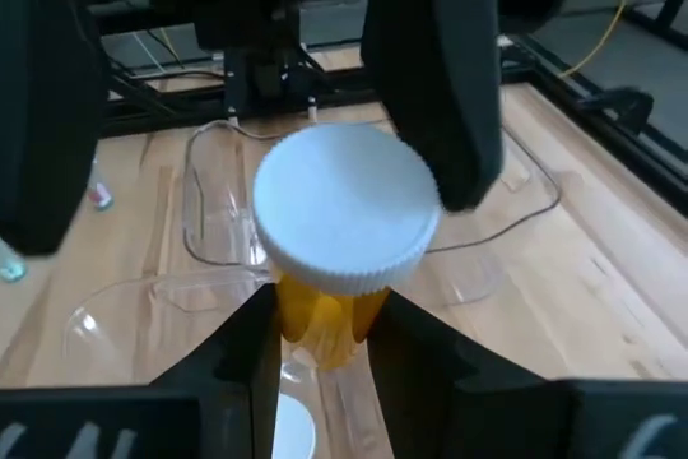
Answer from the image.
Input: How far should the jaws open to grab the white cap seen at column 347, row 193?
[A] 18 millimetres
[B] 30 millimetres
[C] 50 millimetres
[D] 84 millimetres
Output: B
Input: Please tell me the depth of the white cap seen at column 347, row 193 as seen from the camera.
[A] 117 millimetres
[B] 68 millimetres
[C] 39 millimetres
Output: B
